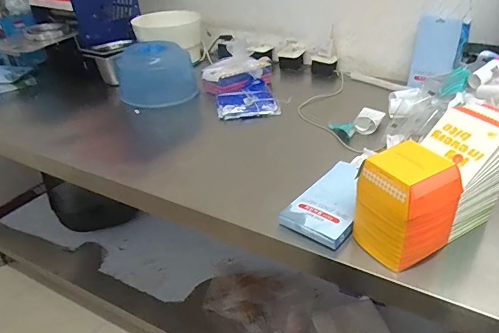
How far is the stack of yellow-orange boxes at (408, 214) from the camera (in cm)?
61.2
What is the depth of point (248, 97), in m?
1.06
